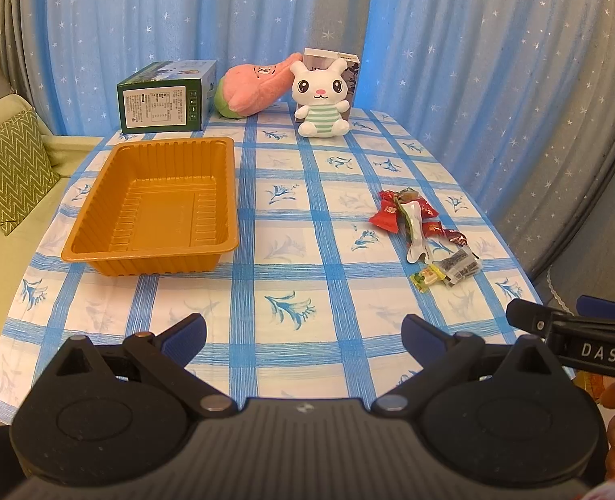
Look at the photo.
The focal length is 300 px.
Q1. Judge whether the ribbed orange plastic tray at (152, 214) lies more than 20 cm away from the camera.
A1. Yes

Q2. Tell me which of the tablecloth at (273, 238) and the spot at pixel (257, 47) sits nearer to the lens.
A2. The tablecloth at (273, 238)

